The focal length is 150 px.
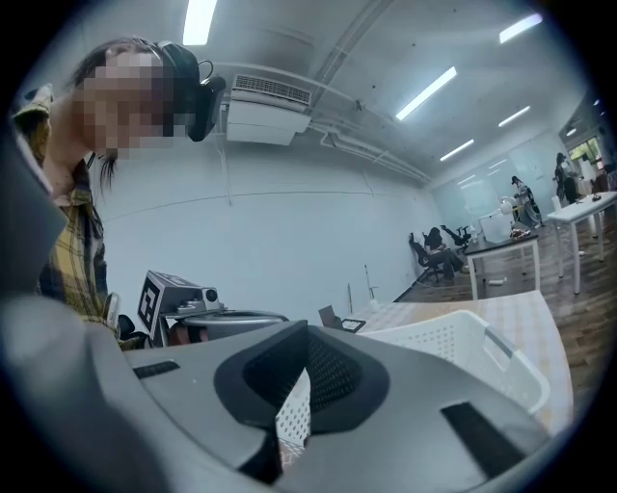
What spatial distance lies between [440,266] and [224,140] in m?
4.33

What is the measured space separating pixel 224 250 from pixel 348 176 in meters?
2.31

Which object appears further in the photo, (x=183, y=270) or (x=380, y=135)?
(x=380, y=135)

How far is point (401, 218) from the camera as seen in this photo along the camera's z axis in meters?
2.96

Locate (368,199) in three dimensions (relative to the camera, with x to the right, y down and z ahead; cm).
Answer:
(112.4, -84.8, 252.7)

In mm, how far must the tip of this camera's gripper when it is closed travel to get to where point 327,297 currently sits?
1684

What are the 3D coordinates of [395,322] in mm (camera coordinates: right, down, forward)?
(428, 376, 603)

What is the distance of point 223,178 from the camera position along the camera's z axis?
1.44m

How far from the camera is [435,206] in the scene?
4.13 meters

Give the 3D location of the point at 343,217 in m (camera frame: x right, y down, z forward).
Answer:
(0.527, -0.420, 2.108)

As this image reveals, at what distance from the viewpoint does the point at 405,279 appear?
8.185 feet

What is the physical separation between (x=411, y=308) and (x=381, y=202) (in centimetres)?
255.2

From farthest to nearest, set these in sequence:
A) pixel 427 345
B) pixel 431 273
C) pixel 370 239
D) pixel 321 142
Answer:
pixel 431 273, pixel 370 239, pixel 321 142, pixel 427 345

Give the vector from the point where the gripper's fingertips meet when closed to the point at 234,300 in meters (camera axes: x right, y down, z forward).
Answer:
(-0.684, 0.472, 1.137)

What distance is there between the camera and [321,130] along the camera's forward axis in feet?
5.37

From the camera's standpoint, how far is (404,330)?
10.13 inches

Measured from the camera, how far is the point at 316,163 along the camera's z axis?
2.16 m

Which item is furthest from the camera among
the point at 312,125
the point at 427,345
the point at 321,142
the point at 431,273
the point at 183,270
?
the point at 431,273

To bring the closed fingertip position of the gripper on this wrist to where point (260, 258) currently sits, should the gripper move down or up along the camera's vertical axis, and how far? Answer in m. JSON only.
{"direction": "down", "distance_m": 0.082}

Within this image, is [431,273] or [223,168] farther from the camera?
[431,273]

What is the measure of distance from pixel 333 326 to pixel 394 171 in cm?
440.1

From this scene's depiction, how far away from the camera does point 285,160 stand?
1.90m

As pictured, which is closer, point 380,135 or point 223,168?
point 223,168

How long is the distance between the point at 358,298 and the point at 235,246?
5.433 ft

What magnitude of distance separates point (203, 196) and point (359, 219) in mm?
2145

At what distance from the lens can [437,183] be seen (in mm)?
3836

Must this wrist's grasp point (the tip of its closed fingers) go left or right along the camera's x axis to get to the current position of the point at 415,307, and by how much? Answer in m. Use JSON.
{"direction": "right", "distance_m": 0.592}
